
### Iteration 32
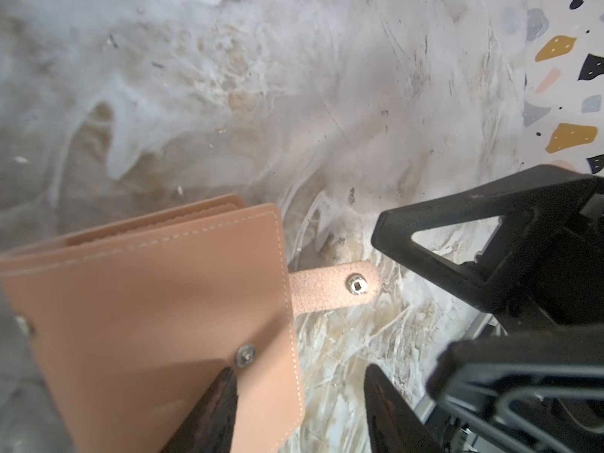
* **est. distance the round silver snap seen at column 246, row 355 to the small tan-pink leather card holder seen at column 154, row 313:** 3.9 centimeters
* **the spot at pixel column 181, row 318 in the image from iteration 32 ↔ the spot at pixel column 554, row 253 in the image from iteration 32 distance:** 15.2 centimeters

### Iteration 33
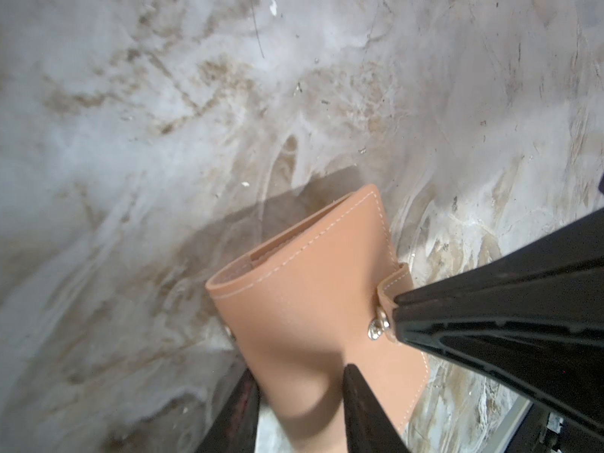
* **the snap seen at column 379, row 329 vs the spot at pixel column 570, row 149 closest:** the snap seen at column 379, row 329
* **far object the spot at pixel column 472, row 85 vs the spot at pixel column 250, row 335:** the spot at pixel column 472, row 85
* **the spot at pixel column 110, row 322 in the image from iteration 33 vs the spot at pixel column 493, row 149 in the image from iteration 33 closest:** the spot at pixel column 110, row 322 in the image from iteration 33
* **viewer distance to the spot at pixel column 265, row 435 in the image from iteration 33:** 9.9 centimeters
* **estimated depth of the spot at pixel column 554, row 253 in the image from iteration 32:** 11.0 centimeters
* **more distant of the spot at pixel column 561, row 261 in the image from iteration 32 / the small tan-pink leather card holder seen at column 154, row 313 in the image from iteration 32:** the spot at pixel column 561, row 261 in the image from iteration 32
